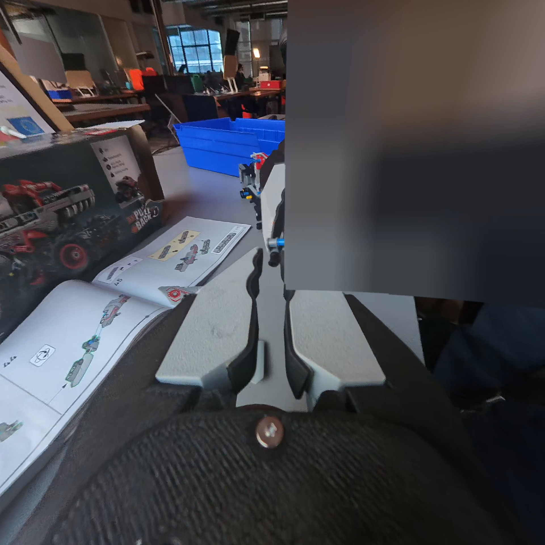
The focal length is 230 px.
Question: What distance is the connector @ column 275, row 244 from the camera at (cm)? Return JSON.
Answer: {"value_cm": 15.9}

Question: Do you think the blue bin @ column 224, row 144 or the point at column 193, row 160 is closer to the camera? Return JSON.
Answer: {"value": "blue bin @ column 224, row 144"}

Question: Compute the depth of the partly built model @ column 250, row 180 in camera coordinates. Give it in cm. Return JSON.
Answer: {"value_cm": 43.9}

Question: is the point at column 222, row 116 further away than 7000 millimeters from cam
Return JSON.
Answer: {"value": false}

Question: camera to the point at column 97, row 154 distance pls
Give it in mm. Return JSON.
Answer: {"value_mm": 264}

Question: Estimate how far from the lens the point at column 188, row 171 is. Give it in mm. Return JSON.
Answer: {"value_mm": 625}

